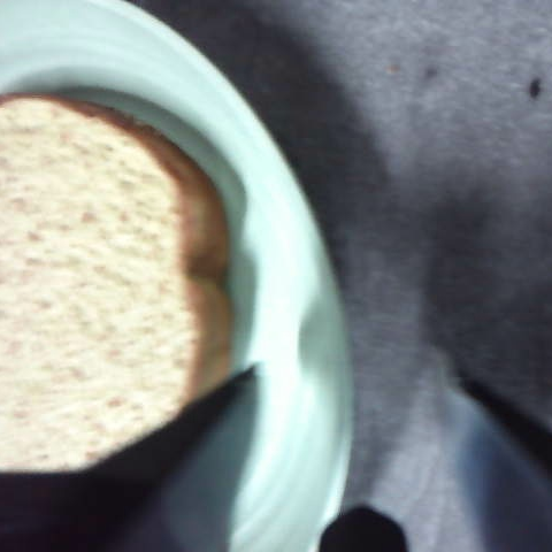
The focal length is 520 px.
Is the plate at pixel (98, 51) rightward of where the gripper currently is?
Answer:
no
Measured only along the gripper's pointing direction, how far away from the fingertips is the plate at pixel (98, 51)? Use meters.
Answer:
Roughly 0.042 m ahead of the tips.
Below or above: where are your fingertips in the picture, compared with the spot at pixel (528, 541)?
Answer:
In the picture, the fingertips are above the spot at pixel (528, 541).
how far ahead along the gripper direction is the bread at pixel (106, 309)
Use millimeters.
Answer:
18 mm or so.
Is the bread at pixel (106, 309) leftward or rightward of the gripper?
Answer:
Left, I think.
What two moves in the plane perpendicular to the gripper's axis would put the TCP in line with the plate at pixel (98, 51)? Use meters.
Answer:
The gripper should go 0.071 m to the left and 0.078 m up.
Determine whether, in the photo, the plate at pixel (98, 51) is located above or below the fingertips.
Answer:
In the photo, the plate at pixel (98, 51) is above the fingertips.
